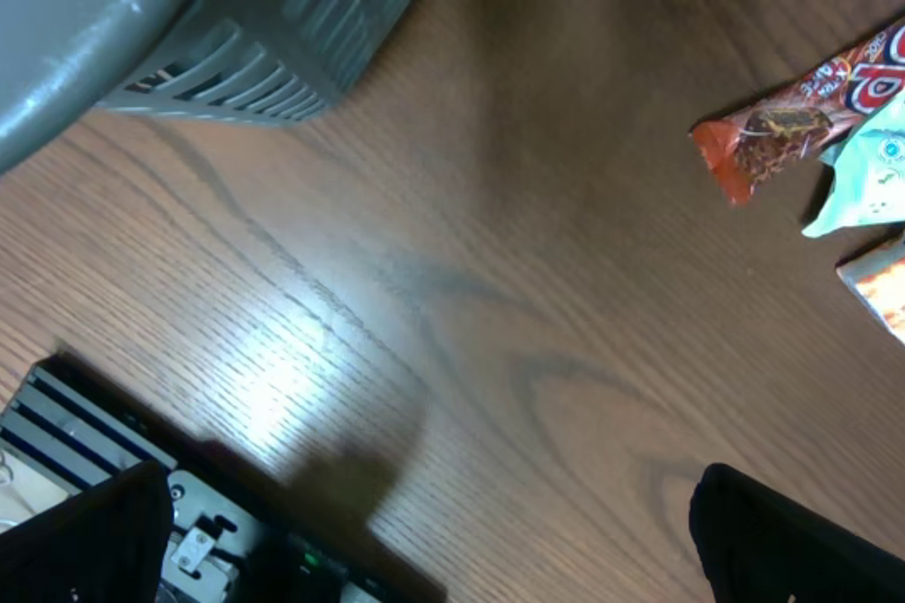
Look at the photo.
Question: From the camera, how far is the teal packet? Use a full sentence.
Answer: The depth of the teal packet is 28.3 centimetres.

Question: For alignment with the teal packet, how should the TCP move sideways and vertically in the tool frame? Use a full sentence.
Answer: To center the teal packet on the tool axis, the gripper moves 24.6 centimetres to the right and 0.3 centimetres up.

